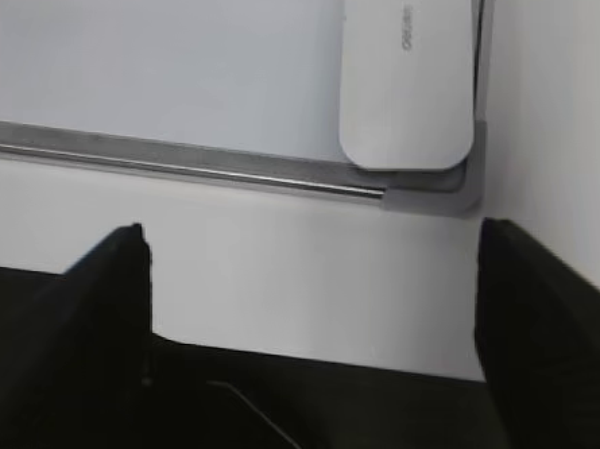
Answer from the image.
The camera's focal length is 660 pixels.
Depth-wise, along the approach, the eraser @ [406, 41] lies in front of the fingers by 20 cm.
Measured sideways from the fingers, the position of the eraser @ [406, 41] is 5 cm right.
